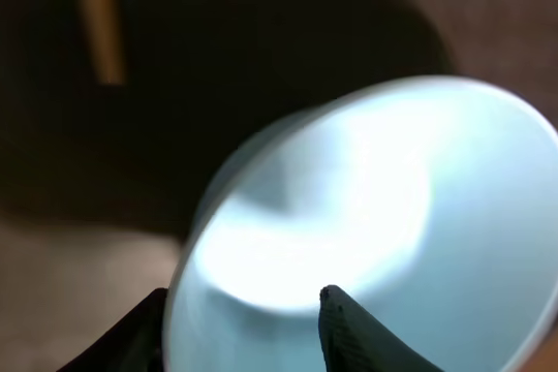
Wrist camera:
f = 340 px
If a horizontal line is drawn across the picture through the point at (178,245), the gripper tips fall below it.
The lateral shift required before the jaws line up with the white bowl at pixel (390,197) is 5.9 cm to the right.
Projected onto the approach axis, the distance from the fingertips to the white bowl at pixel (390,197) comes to 4.4 cm.
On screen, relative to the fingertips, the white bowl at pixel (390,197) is higher.
